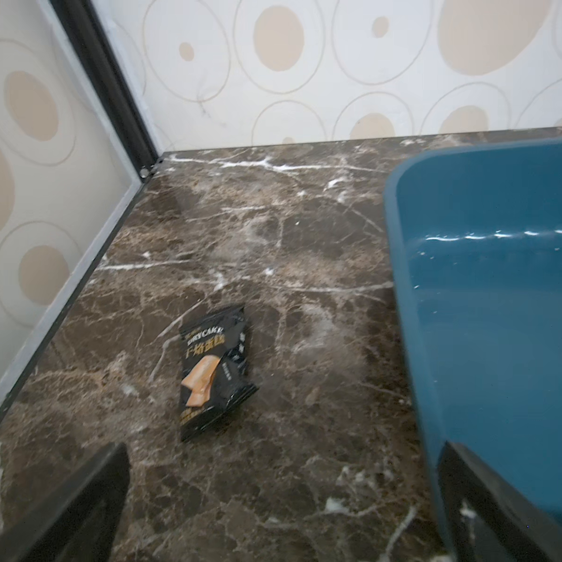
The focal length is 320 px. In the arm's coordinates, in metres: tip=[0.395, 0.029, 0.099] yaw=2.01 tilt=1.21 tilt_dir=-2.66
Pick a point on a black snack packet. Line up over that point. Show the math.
Black snack packet: at (214, 370)
Spot straight below the gripper: (307, 510)
Error right in the picture ≈ -0.053 m
Error up in the picture ≈ 0.067 m
Picture right, in the arm's axes = (cos(yaw), sin(yaw)) = (cos(2.01), sin(2.01)) = (-0.425, 0.905)
Picture up, in the arm's axes = (-sin(yaw), cos(yaw)) = (-0.905, -0.425)
Move = error right × picture right + error up × picture up = -0.053 × (-0.425, 0.905) + 0.067 × (-0.905, -0.425) = (-0.038, -0.076) m
Target = tip + move = (0.395, 0.029) + (-0.038, -0.076) = (0.357, -0.047) m
Length of the move = √((-0.038)² + (-0.076)²) = 0.085 m
Lined up before the move (within 0.02 m)? 0.085 ≥ 0.02, so no
